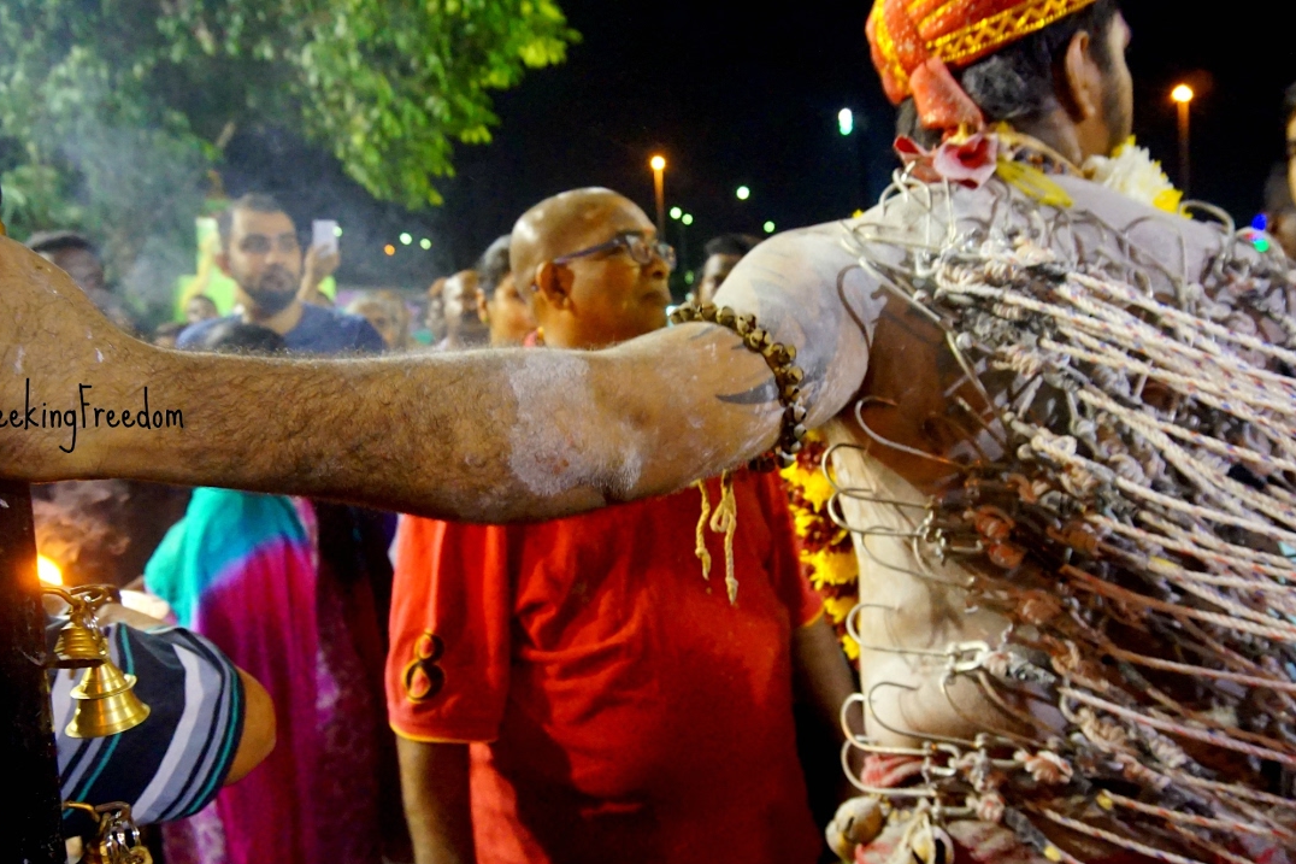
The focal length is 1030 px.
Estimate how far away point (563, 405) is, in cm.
64.0
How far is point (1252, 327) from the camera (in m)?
0.872
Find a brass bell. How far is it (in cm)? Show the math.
Position in the image: (98, 665)
Endpoints: (75, 588), (111, 734)
Size in the image = √((111 − 75)² + (734 − 588)²) = 150 px
Actual size ≈ 9.6 cm
Distance = focal length × actual size ÷ size in the image = 1030 × 9.6 ÷ 150 = 65.9 cm
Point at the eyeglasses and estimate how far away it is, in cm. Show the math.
Position in the image: (631, 247)
Endpoints: (552, 259), (673, 248)
Size in the image = √((673 − 552)² + (259 − 248)²) = 121 px
Actual size ≈ 17.6 cm
Distance = focal length × actual size ÷ size in the image = 1030 × 17.6 ÷ 121 = 149.8 cm
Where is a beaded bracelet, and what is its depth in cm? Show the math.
Position in the image: (777, 368)
Endpoints: (708, 301), (801, 450)
Size in the image = √((801 − 708)² + (450 − 301)²) = 176 px
Actual size ≈ 12.4 cm
Distance = focal length × actual size ÷ size in the image = 1030 × 12.4 ÷ 176 = 72.6 cm
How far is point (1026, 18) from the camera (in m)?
0.921
